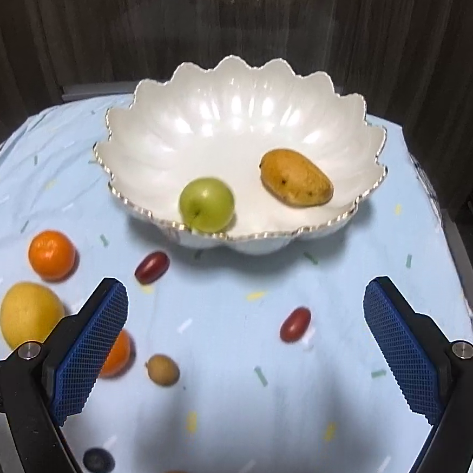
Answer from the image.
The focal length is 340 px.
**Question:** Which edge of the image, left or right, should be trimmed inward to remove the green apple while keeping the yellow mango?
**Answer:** Left

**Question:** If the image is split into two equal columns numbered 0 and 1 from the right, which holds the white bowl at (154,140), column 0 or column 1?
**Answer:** Column 1

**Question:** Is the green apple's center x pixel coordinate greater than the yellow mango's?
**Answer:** No

